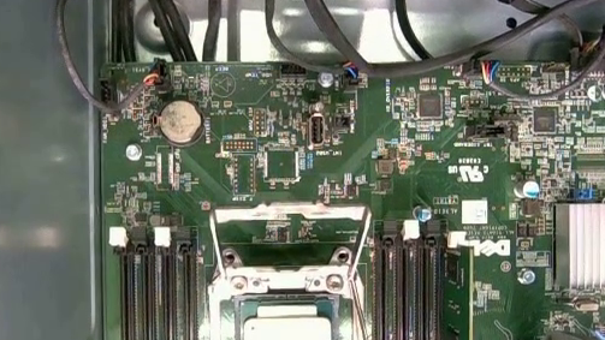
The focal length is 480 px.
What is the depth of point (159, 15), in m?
0.241
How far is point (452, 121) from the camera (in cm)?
23.7
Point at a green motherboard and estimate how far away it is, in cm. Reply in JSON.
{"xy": [470, 177], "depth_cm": 23.7}
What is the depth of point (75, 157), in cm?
21.1
